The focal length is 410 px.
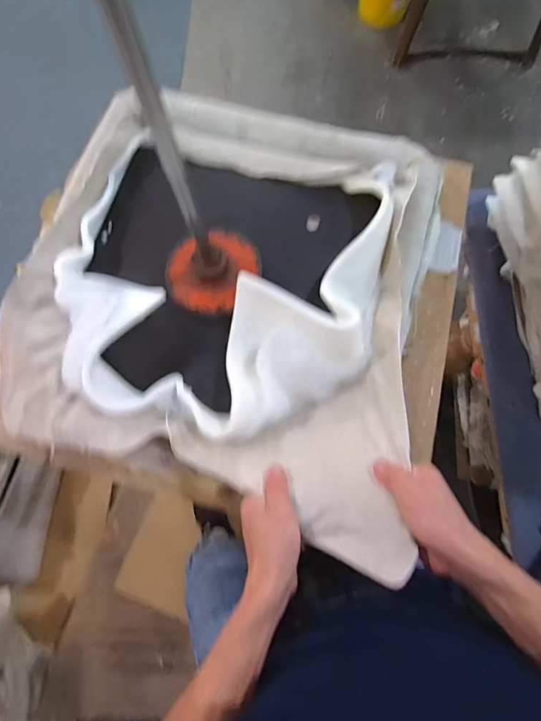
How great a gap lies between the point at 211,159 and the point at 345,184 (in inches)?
9.20

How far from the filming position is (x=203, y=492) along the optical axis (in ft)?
2.020

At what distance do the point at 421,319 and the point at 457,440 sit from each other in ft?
3.636

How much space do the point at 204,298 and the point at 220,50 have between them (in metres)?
2.135

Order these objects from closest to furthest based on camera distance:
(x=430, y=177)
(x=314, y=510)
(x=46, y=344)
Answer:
(x=314, y=510), (x=46, y=344), (x=430, y=177)

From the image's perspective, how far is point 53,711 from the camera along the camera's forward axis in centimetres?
131.0

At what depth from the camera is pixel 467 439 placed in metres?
1.562

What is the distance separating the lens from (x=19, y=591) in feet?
4.469

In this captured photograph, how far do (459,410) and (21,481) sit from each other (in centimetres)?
155.2

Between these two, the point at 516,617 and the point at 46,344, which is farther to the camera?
the point at 46,344

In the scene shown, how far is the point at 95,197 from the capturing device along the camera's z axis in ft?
2.072

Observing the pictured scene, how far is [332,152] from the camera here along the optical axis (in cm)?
66.1

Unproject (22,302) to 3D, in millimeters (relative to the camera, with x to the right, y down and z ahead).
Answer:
(-341, -84, 577)

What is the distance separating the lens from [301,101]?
212.4 cm

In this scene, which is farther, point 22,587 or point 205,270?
point 22,587

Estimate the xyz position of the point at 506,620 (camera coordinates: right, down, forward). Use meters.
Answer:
(0.202, 0.220, 0.361)

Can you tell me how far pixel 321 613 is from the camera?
0.439 m

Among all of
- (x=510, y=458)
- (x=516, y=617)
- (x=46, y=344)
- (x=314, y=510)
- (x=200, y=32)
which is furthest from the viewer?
(x=200, y=32)

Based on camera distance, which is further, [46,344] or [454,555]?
[46,344]

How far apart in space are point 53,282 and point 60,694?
52.41 inches

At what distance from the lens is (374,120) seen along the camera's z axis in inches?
80.65

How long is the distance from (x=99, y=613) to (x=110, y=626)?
0.049 meters

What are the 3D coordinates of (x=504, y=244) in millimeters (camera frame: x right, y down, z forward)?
(528, -266, 877)
